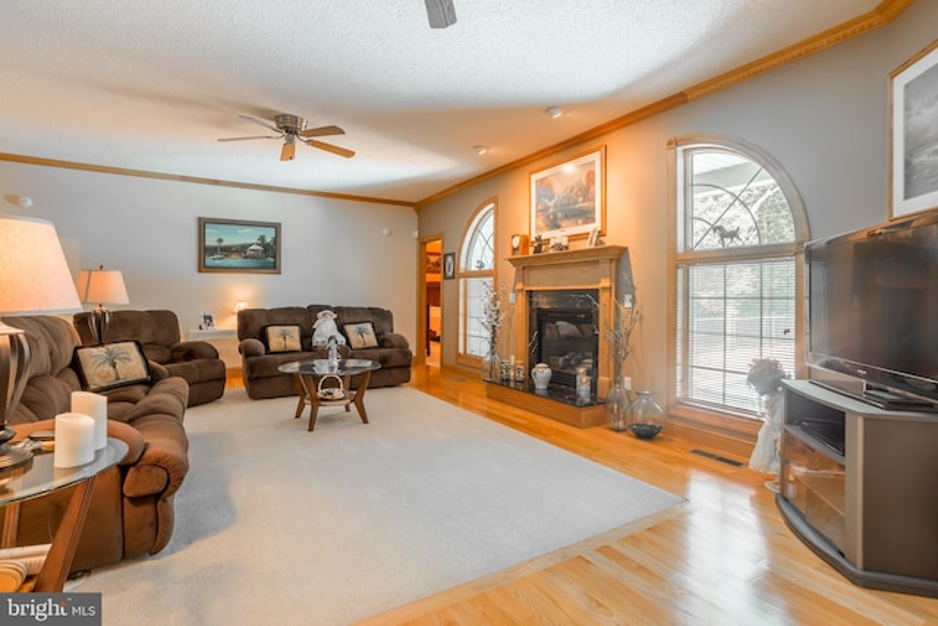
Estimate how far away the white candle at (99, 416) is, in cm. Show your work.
Edge pixels: (94, 393), (94, 449)
Real size ≈ 18.1 cm
Apparent size = 449 - 393 = 56 px
Focal length ≈ 460 px
Depth = focal length · real size / apparent size = 460 · 18.1 / 56 = 148.7 cm
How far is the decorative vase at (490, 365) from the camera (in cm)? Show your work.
Edge pixels: (491, 352), (491, 381)
Real size ≈ 35.4 cm
Apparent size = 381 - 352 = 29 px
Depth = focal length · real size / apparent size = 460 · 35.4 / 29 = 561.5 cm
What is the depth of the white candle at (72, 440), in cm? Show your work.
Edge pixels: (71, 412), (71, 468)
Real size ≈ 16.1 cm
Apparent size = 468 - 412 = 56 px
Depth = focal length · real size / apparent size = 460 · 16.1 / 56 = 132.3 cm
